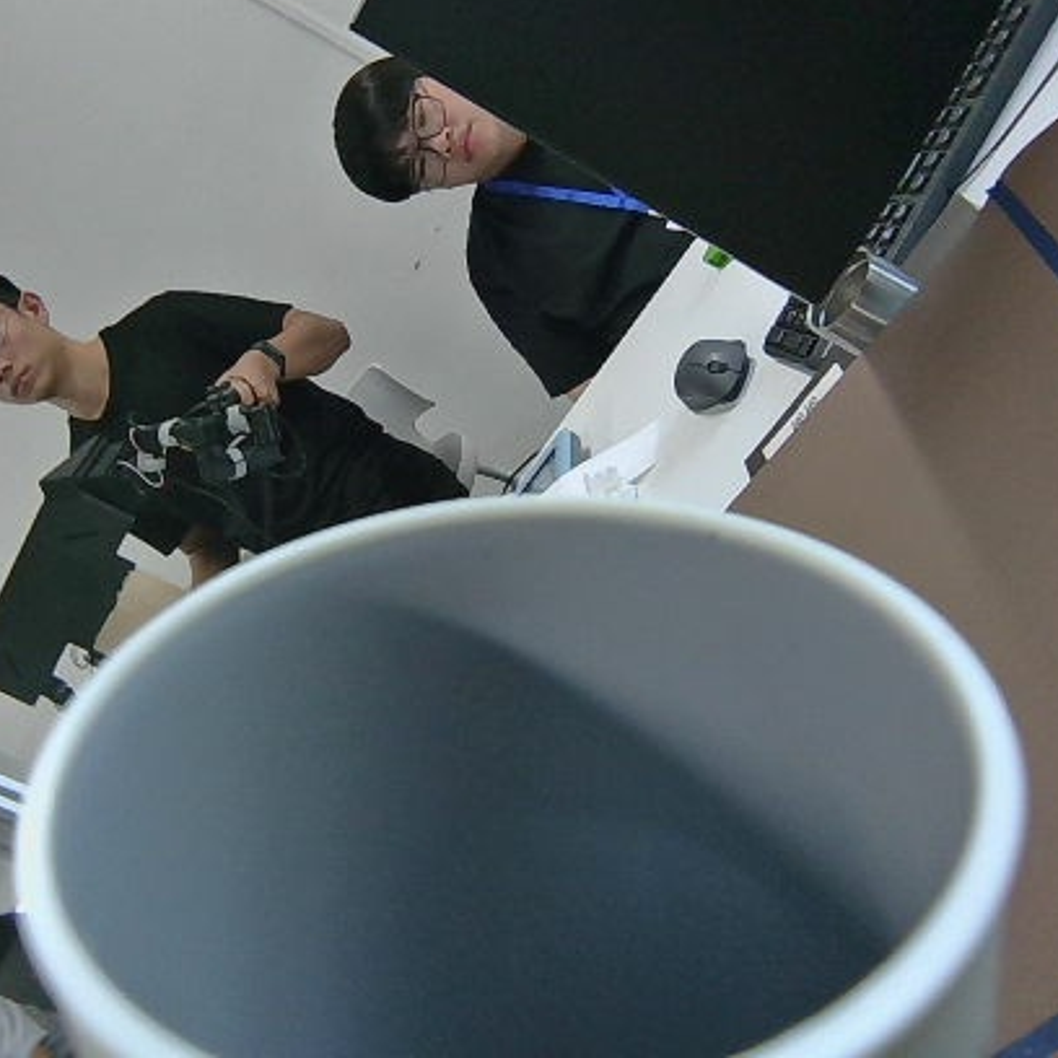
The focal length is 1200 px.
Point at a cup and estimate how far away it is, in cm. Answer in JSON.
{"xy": [501, 774], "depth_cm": 14.2}
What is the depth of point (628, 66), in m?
0.661
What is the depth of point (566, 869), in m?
0.147
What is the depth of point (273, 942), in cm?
12.7
